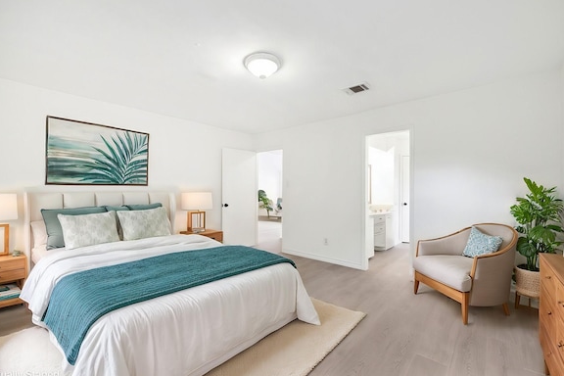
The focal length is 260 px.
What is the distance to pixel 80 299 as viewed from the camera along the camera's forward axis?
168 centimetres

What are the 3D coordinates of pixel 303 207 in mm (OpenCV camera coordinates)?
(404, 362, 4947)

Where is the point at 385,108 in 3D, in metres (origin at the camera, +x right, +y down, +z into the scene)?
(1.55, -1.20, 3.88)

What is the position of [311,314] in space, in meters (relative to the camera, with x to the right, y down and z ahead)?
(0.28, 1.19, 2.45)

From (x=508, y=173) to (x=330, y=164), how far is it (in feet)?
7.78

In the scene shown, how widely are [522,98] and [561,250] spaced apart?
1626 millimetres

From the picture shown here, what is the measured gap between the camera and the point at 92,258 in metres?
2.43

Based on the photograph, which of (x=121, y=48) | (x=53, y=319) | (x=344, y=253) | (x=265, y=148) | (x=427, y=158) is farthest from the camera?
(x=265, y=148)

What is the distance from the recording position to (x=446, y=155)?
3.33 metres

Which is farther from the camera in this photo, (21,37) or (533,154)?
(533,154)

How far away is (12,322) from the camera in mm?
2447

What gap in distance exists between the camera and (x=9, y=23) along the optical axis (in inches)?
76.8

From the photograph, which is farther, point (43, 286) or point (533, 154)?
point (533, 154)

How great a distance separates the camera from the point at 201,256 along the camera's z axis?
261 centimetres

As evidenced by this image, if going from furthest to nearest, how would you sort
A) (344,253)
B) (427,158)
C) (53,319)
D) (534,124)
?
(344,253) → (427,158) → (534,124) → (53,319)

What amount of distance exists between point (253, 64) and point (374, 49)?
1.10 metres

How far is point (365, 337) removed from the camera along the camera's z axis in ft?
7.43

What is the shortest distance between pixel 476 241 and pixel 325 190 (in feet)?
7.52

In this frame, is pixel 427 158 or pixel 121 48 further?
pixel 427 158

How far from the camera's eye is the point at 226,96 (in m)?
3.44

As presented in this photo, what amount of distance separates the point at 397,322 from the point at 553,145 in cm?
246

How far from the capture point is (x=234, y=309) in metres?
1.93

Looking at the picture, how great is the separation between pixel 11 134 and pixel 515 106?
224 inches
